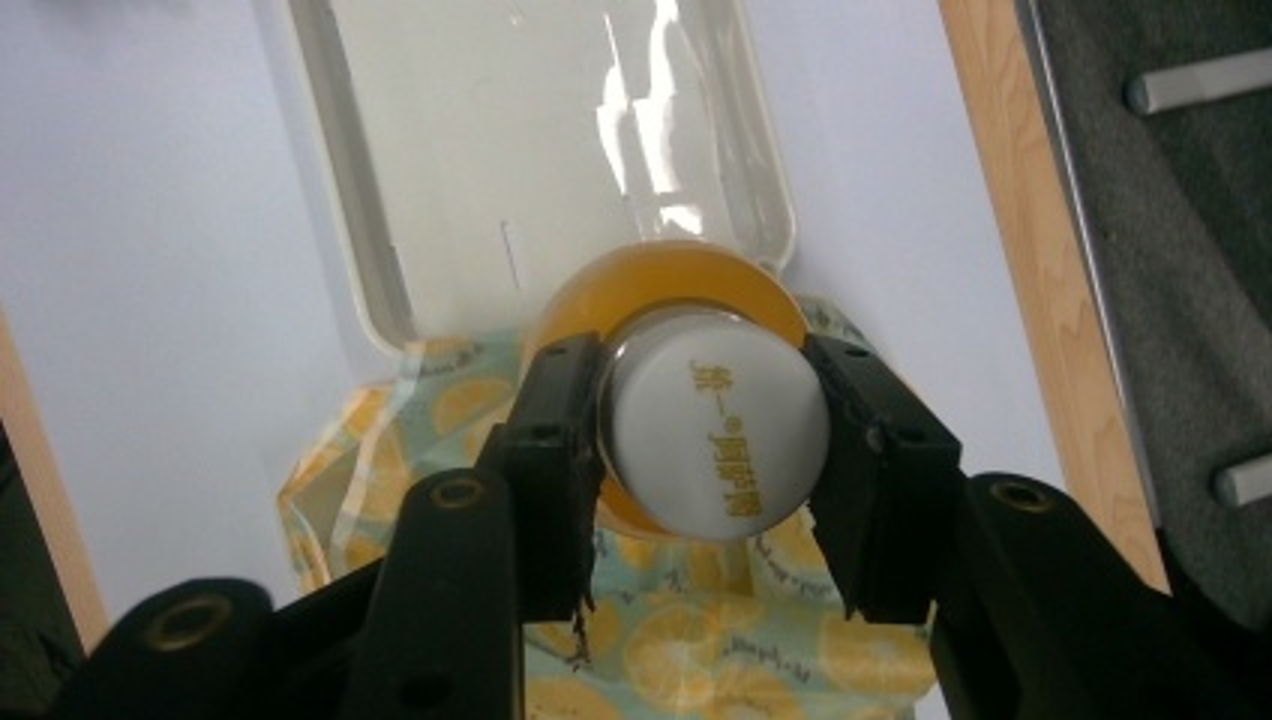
From the viewpoint of this photo, the white cap is 3.5 inches away.
The white cap is approximately 1.2 inches in width.
